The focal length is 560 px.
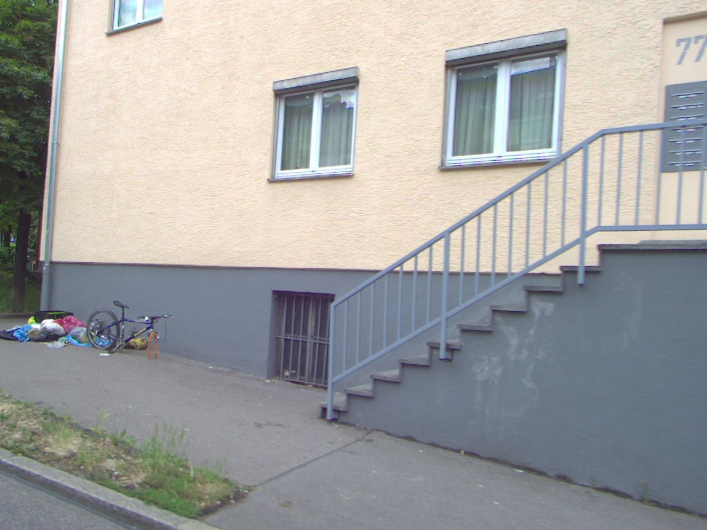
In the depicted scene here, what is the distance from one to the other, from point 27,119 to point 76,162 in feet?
6.32

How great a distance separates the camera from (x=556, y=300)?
5107mm

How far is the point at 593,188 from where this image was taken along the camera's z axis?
608 cm

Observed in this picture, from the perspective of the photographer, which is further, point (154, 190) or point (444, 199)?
point (154, 190)

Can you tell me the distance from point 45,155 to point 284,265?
7.51m

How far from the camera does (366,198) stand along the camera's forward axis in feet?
24.2

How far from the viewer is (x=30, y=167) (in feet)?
34.7

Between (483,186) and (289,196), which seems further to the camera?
(289,196)

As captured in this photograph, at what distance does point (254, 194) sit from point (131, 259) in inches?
103

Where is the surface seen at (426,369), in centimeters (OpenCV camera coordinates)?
(70, 98, 552)

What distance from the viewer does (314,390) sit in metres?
7.50

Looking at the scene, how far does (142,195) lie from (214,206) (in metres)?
1.56

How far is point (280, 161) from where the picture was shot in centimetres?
815

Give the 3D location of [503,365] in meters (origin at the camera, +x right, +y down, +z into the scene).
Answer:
(1.35, 0.89, 5.27)

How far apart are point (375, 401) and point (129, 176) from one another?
605 cm

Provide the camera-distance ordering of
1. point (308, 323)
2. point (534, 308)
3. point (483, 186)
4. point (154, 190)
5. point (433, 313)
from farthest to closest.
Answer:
point (154, 190), point (308, 323), point (483, 186), point (433, 313), point (534, 308)

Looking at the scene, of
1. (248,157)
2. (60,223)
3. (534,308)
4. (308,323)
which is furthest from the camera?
(60,223)

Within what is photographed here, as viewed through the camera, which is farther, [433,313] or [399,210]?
[399,210]

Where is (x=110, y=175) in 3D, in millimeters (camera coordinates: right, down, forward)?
(-4229, -1498, 9516)

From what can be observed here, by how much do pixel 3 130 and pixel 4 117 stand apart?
0.62m

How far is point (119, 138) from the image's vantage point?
9510mm

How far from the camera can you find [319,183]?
7.69 metres

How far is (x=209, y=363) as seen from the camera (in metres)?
8.22
